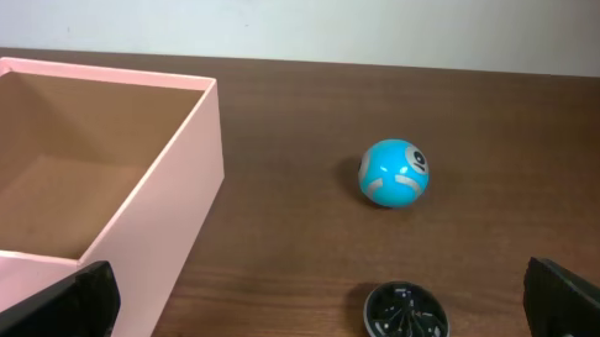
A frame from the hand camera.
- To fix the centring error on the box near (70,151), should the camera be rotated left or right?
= left
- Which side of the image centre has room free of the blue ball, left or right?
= left
